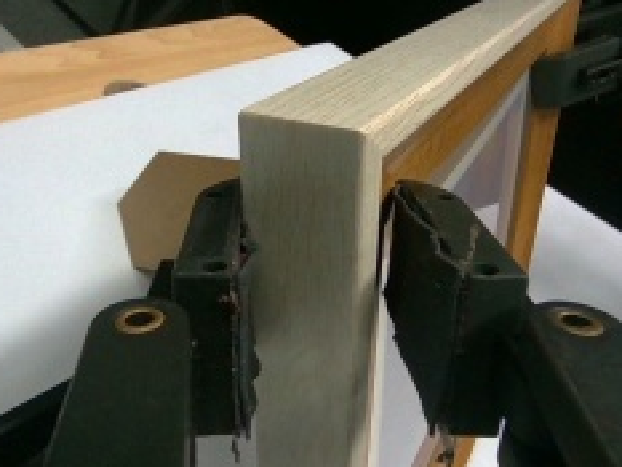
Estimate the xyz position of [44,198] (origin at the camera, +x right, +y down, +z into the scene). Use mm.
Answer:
(-142, -18, 298)

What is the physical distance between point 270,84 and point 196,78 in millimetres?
70

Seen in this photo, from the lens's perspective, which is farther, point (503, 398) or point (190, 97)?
point (190, 97)

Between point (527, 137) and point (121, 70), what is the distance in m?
0.32

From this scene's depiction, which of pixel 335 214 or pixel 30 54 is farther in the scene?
pixel 30 54

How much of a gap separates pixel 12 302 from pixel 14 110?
0.18 metres

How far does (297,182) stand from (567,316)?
40 millimetres

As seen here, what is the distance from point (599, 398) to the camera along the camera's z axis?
5.8cm

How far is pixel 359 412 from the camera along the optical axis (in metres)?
0.10

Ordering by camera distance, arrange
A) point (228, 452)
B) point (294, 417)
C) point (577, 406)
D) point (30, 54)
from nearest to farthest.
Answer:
point (577, 406) → point (294, 417) → point (228, 452) → point (30, 54)

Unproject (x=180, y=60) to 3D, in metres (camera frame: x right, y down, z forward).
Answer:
(-0.117, -0.154, 0.502)

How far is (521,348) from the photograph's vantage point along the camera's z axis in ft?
0.23

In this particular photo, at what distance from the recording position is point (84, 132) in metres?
0.35

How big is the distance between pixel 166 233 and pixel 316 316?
20.3 cm

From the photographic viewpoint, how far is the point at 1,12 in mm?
1571

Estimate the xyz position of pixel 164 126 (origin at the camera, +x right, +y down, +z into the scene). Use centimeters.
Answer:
(-10.0, -7.3, 38.7)

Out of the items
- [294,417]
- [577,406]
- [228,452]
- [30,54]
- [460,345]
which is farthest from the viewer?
[30,54]

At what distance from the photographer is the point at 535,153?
29.1 cm

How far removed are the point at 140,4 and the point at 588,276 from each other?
1385mm

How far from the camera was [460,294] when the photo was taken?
7.5 centimetres

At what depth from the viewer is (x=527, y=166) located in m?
0.28

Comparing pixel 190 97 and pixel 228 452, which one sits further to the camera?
pixel 190 97

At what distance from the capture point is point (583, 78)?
0.26m
